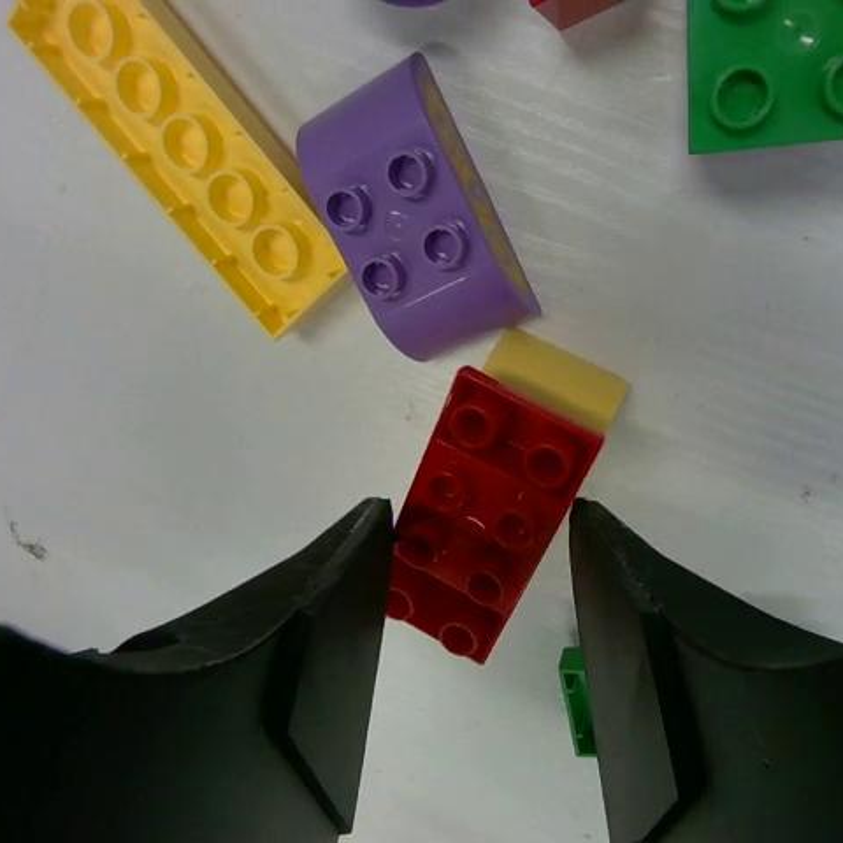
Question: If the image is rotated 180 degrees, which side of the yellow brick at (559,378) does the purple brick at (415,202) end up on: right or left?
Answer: right

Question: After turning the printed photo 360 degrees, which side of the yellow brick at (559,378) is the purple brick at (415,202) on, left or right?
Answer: left

